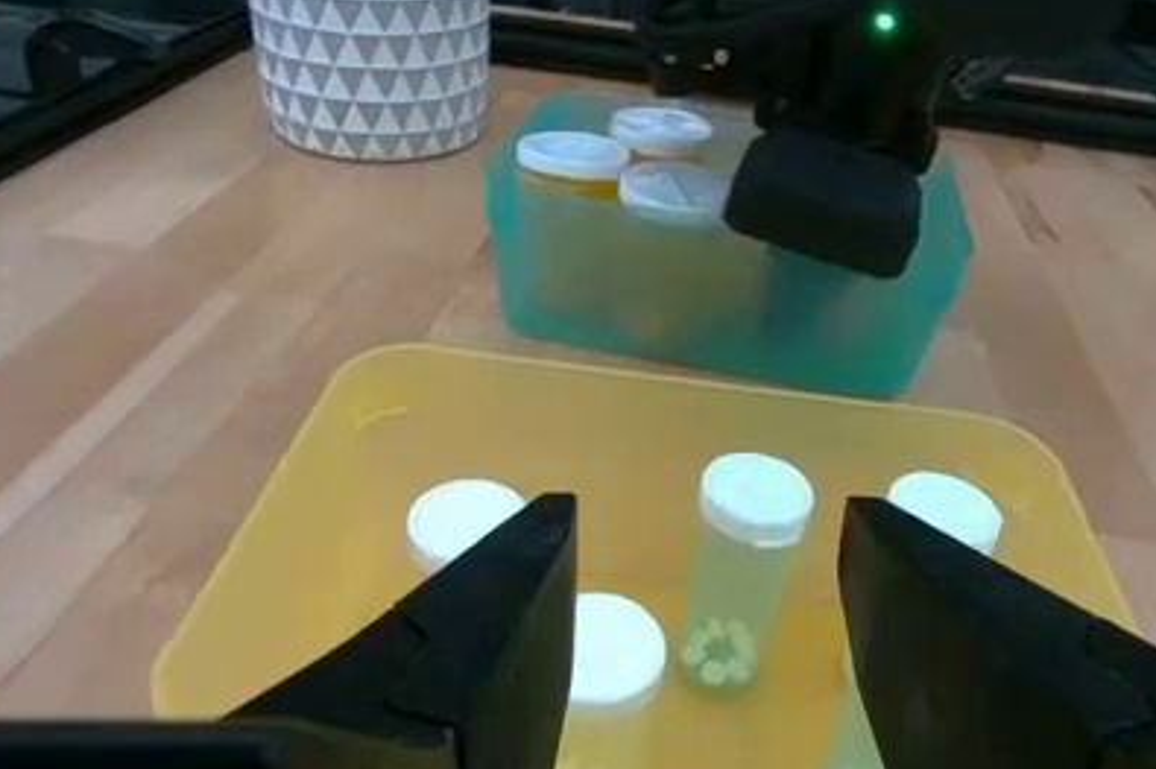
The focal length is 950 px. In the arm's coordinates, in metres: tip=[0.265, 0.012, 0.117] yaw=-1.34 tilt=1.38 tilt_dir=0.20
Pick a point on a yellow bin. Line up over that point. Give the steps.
Yellow bin: pixel (431, 413)
Spot straight below the gripper: below the picture
Gap right in the picture ≈ -0.055 m
Gap up in the picture ≈ 0.136 m
Picture right, in the arm's axes = (cos(yaw), sin(yaw)) = (cos(-1.34), sin(-1.34)) = (0.229, -0.973)
Picture up, in the arm's axes = (-sin(yaw), cos(yaw)) = (0.973, 0.229)
Move = gap right * picture right + gap up * picture up = -0.055 * (0.229, -0.973) + 0.136 * (0.973, 0.229) = (0.120, 0.085) m
New position = tip + move = (0.265, 0.012) + (0.120, 0.085) = (0.385, 0.097) m
Length of the move = sqrt(0.120^2 + 0.085^2) = 0.147 m
Lined up before the move (within 0.02 m)? 0.147 >= 0.02, so no
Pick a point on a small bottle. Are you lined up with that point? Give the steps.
Small bottle: pixel (756, 492)
Spot straight below the gripper: below the picture
Gap right in the picture ≈ 0.029 m
Gap up in the picture ≈ 0.096 m
Picture right, in the arm's axes = (cos(yaw), sin(yaw)) = (cos(-1.34), sin(-1.34)) = (0.229, -0.973)
Picture up, in the arm's axes = (-sin(yaw), cos(yaw)) = (0.973, 0.229)
Move = gap right * picture right + gap up * picture up = 0.029 * (0.229, -0.973) + 0.096 * (0.973, 0.229) = (0.100, -0.006) m
New position = tip + move = (0.265, 0.012) + (0.100, -0.006) = (0.365, 0.006) m
Length of the move = sqrt(0.100^2 + (-0.006)^2) = 0.100 m
Lined up (within 0.02 m)? 0.100 >= 0.02, so no
